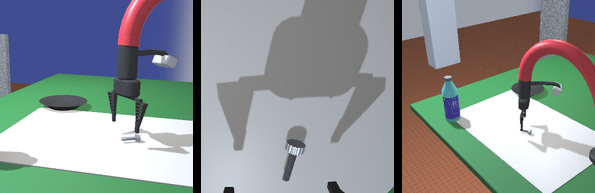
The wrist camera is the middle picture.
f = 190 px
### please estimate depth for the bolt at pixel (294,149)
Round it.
17 cm.

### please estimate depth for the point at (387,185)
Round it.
23 cm.

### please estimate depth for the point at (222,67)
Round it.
16 cm.

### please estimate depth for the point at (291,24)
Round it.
17 cm.

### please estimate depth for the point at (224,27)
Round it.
15 cm.

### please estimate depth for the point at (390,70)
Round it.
19 cm.

